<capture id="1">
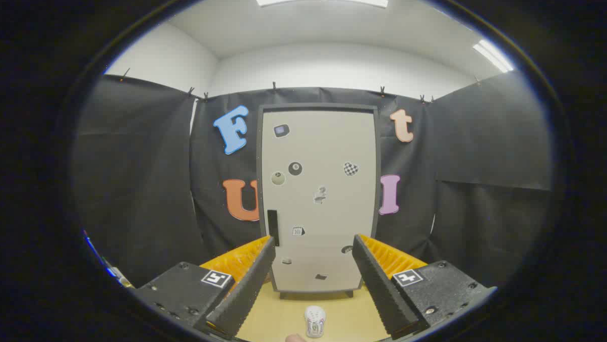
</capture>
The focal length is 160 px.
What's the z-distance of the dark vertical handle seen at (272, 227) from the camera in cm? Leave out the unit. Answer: 50.2
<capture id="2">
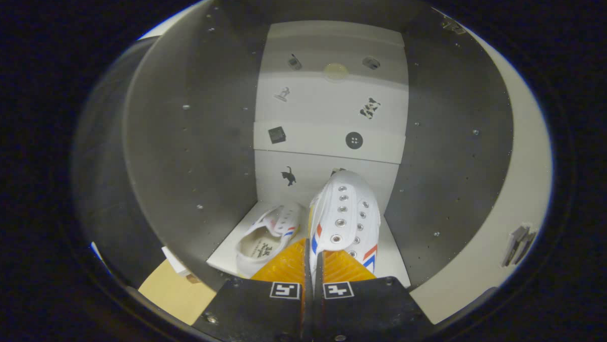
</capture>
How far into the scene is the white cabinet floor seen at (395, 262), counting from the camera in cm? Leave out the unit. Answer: 22.3
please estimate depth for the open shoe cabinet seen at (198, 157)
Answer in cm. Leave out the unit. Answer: 19.4
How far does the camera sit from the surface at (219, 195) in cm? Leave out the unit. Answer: 25.0
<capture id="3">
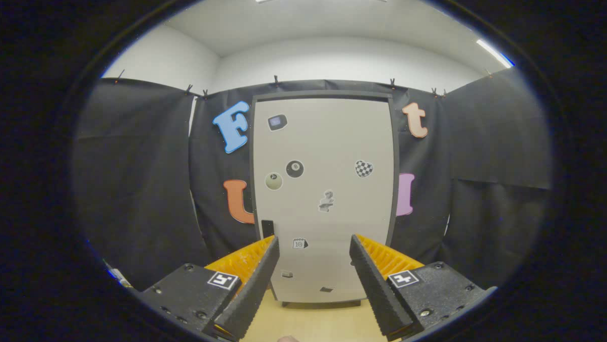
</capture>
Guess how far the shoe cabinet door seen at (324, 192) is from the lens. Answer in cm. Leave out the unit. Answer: 37.8
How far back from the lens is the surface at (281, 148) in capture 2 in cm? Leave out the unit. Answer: 35.0
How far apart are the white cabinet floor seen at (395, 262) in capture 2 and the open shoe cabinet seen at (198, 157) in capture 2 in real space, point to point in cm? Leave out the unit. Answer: 39.2
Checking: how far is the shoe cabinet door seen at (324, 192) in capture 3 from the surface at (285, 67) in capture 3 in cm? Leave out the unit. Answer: 120.9
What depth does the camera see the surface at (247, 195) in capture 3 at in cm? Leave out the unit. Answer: 91.3
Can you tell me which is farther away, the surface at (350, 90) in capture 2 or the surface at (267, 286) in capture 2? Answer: surface at (350, 90) in capture 2
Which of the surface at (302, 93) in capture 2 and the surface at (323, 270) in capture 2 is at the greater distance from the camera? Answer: surface at (302, 93) in capture 2
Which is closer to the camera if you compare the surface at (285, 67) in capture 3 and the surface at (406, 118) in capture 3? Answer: surface at (406, 118) in capture 3
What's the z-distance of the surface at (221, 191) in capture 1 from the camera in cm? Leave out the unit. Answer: 96.9
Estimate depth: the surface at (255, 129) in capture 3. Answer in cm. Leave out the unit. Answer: 40.6
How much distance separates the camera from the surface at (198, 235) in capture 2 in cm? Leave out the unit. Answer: 19.1
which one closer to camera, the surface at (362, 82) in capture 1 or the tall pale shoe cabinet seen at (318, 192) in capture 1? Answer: tall pale shoe cabinet seen at (318, 192) in capture 1
